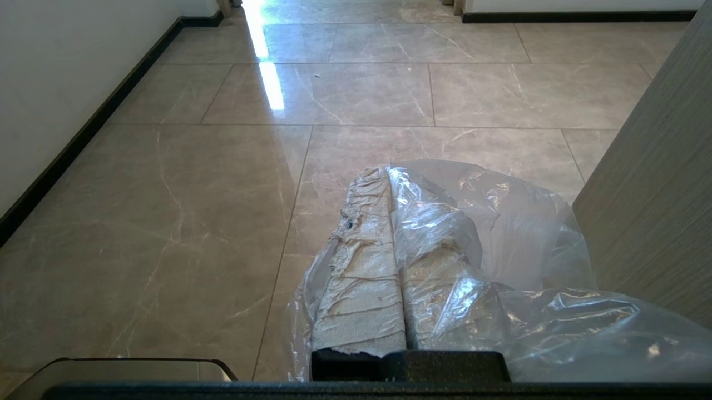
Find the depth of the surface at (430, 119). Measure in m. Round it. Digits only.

1.22

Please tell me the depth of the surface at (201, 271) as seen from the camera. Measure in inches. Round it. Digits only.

34

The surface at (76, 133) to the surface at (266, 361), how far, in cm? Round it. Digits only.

103

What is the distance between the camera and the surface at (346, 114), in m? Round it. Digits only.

1.26

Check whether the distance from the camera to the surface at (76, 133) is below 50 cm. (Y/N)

N

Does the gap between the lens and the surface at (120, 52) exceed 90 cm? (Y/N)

Y

